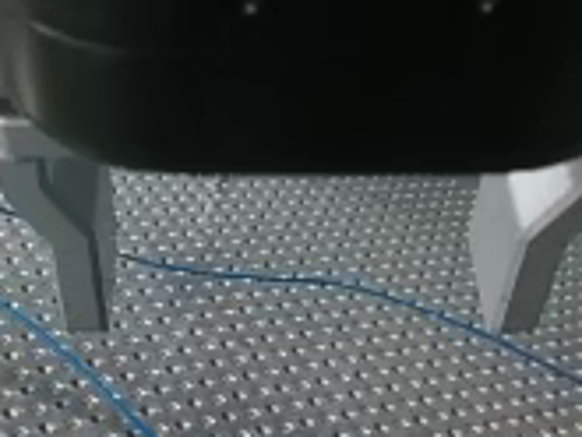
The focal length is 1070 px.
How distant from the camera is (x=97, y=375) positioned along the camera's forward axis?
1.860 feet

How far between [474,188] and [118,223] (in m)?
0.33

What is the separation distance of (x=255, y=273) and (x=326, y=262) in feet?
0.20

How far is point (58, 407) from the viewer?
53.8cm

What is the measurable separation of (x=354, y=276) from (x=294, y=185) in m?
0.12

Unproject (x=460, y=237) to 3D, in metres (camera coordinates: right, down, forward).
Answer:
(0.127, 0.015, 0.816)

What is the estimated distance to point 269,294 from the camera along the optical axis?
2.233ft

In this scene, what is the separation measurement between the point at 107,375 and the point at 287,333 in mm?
126

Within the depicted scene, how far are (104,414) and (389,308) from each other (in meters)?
0.23

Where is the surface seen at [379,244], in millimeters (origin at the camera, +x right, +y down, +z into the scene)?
(63, 19, 772)

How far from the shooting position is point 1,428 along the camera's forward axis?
1.692ft

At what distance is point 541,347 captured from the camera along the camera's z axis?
718mm

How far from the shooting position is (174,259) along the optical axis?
685 millimetres

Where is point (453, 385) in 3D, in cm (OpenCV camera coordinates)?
(9.8, 10.1, 65.2)

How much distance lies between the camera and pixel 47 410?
0.54 meters

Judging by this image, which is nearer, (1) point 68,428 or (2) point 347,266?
(1) point 68,428

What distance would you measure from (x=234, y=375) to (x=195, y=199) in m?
0.19

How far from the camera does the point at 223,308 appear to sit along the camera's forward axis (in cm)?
65.4

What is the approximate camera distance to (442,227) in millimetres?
824
